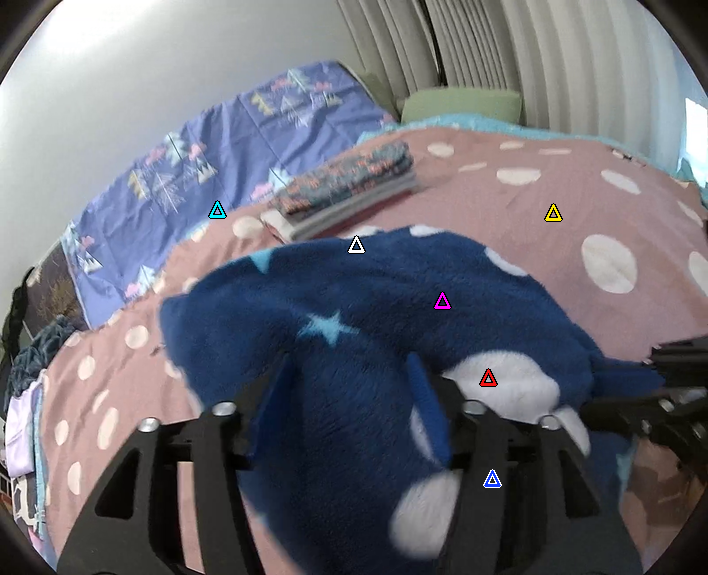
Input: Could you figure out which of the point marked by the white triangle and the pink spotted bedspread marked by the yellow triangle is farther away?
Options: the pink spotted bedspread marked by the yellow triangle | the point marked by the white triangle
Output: the pink spotted bedspread marked by the yellow triangle
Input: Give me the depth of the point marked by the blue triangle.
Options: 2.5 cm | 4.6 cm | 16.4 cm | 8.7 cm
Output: 4.6 cm
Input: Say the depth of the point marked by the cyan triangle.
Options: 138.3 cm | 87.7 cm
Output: 87.7 cm
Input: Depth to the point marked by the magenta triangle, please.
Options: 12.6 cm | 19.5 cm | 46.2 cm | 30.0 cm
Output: 12.6 cm
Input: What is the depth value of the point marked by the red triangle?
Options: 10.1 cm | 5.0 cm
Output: 10.1 cm
